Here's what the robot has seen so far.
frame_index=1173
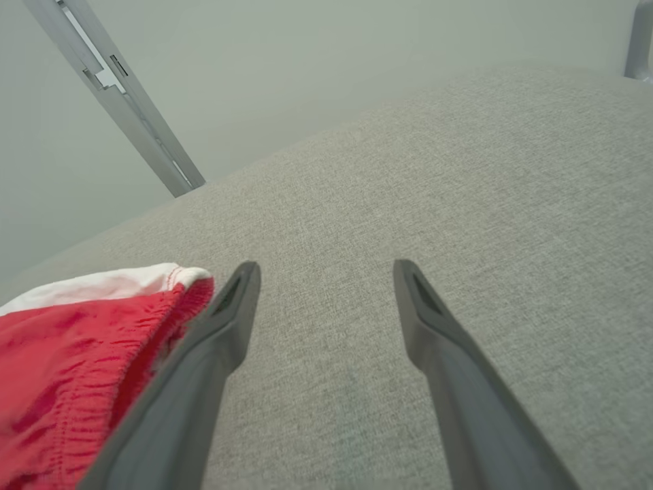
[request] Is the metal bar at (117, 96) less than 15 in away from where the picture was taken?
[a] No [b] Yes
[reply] a
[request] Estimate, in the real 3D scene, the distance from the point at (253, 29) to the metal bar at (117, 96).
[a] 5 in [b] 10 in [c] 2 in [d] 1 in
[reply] b
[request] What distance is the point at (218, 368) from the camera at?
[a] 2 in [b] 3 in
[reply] b
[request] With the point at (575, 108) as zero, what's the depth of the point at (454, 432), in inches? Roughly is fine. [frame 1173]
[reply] -7 in
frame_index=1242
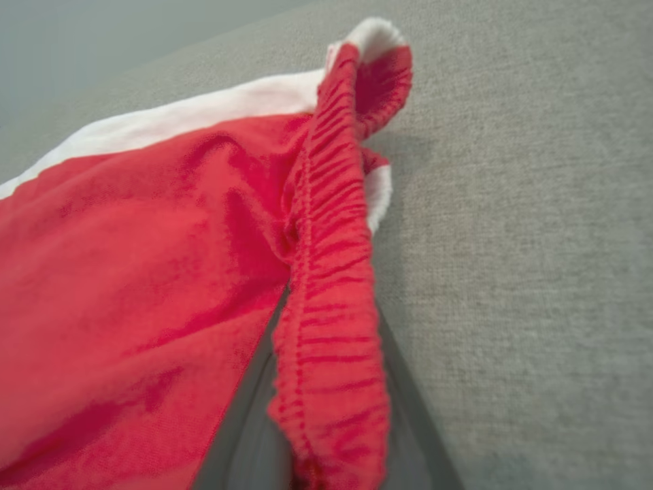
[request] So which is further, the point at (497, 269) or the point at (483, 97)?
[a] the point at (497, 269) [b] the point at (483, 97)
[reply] b
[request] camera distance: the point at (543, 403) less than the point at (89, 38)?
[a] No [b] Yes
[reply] b
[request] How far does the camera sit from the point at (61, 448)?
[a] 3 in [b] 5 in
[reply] a
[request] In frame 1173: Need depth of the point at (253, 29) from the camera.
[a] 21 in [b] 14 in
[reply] a
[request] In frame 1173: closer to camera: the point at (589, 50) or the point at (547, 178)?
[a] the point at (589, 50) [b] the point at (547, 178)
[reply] b
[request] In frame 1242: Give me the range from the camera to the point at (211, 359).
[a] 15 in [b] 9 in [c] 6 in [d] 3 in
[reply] d
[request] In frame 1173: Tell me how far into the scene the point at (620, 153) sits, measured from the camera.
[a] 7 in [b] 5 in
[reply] a
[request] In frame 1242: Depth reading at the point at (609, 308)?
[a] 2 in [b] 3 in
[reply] b
